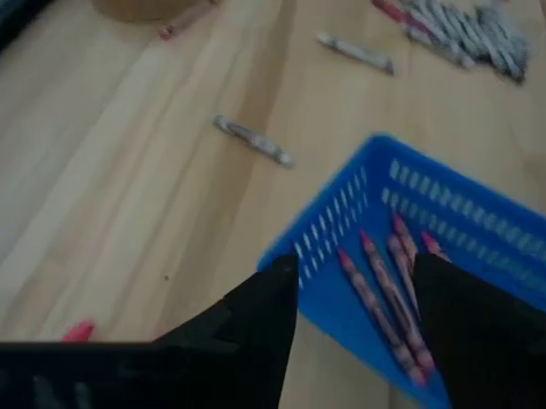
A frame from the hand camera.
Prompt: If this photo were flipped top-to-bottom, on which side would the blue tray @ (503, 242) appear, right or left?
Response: right

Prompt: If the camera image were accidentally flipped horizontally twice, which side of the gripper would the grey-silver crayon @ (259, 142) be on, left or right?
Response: left

